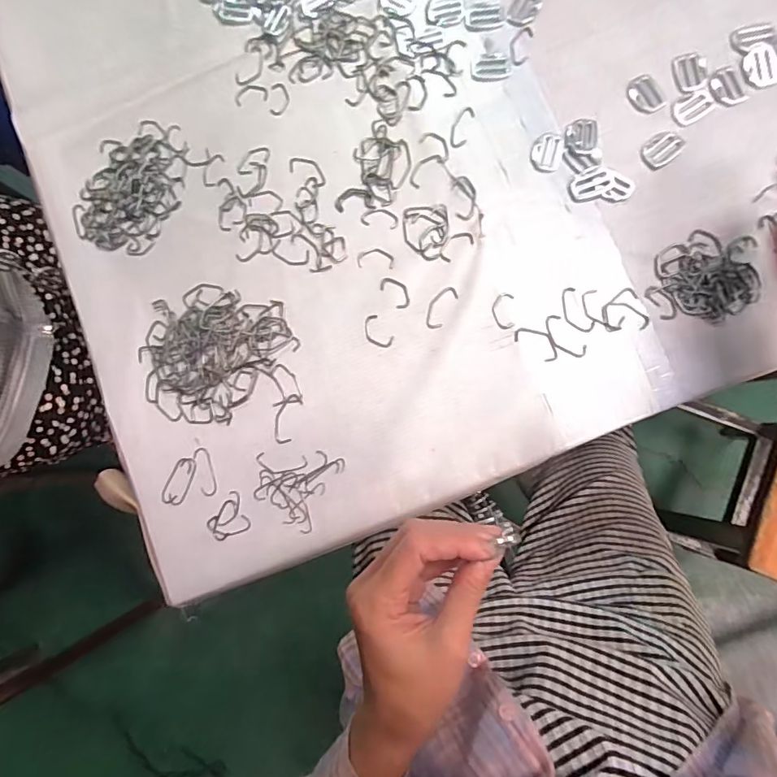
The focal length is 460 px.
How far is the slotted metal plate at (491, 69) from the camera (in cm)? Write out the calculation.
Edges: (471, 67), (511, 67)
Real span ≈ 3.6 cm
Span in pixels = 511 - 471 = 40 px
Distance = focal length × real span / span in pixels = 460 × 3.6 / 40 = 41.4 cm
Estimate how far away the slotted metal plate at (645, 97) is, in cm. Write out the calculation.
Edges: (636, 77), (653, 113)
Real span ≈ 3.5 cm
Span in pixels = √((653 - 636)² + (113 - 77)²) = 40 px
Distance = focal length × real span / span in pixels = 460 × 3.5 / 40 = 40.2 cm
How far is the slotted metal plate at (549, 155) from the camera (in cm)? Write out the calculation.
Edges: (547, 133), (547, 173)
Real span ≈ 3.5 cm
Span in pixels = 173 - 133 = 40 px
Distance = focal length × real span / span in pixels = 460 × 3.5 / 40 = 40.2 cm
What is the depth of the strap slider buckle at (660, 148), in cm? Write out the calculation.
Edges: (645, 164), (679, 134)
Real span ≈ 3.9 cm
Span in pixels = √((679 - 645)² + (164 - 134)²) = 45 px
Distance = focal length × real span / span in pixels = 460 × 3.9 / 45 = 39.9 cm
